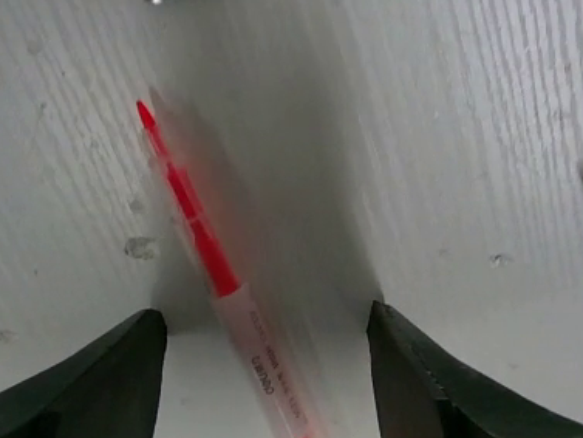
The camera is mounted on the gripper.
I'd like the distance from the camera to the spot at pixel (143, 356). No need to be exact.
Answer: roughly 13 centimetres
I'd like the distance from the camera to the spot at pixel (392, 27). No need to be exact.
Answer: roughly 12 centimetres
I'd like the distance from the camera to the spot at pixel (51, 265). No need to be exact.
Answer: roughly 14 centimetres
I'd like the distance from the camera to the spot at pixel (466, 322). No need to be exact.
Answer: roughly 15 centimetres
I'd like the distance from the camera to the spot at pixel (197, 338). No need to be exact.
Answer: roughly 15 centimetres
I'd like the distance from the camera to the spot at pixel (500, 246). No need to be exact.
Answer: roughly 14 centimetres
